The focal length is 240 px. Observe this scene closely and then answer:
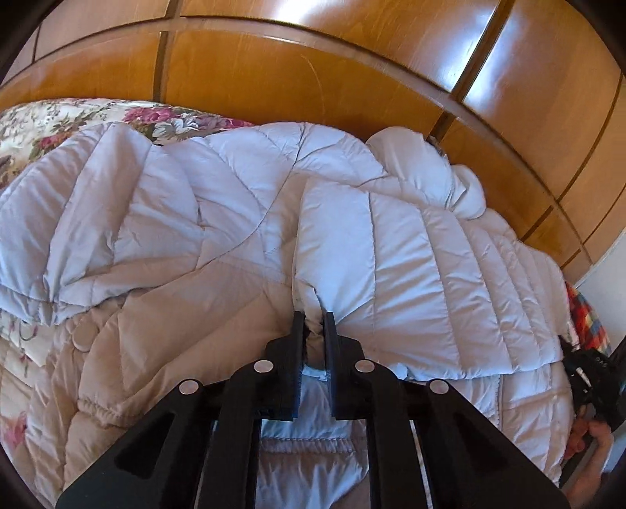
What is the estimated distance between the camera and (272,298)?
108 millimetres

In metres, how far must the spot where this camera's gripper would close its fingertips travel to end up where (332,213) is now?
0.064

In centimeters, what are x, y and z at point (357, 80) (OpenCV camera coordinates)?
(6.2, -23.2, 24.3)

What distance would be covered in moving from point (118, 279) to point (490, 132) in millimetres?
476

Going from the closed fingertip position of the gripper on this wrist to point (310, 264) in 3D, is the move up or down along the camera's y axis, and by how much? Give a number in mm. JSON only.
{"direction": "up", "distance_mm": 33}

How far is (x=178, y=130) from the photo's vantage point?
18.9cm

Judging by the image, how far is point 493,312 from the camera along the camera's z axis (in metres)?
0.134

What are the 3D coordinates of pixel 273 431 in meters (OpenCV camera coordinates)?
(-0.013, 0.064, 0.073)

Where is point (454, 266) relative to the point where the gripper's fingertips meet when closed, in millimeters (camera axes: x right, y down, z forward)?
(102, -31, 18)

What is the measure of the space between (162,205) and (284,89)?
249mm

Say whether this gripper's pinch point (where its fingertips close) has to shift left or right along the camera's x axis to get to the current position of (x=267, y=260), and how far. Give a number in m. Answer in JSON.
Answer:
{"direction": "left", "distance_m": 0.020}

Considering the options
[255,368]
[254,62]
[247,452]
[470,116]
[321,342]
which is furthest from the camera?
[470,116]

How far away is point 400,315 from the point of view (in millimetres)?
113

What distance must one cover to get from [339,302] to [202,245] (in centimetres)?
7.0

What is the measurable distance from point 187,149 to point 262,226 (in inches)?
3.03

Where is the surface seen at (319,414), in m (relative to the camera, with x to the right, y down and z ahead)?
(0.004, 0.058, 0.079)

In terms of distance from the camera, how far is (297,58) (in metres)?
0.221

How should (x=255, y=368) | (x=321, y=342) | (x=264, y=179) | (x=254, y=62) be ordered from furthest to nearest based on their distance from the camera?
(x=254, y=62), (x=264, y=179), (x=321, y=342), (x=255, y=368)

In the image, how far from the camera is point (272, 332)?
0.100 m

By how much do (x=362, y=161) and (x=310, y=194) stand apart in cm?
8.6

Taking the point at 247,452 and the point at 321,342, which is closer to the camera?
the point at 247,452

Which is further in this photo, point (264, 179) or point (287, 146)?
point (287, 146)

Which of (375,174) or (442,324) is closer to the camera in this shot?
(442,324)

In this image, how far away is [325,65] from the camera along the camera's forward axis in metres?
0.230

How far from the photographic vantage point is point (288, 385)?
0.066 m

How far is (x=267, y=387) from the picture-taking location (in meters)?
0.066

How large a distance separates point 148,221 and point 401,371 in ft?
0.452
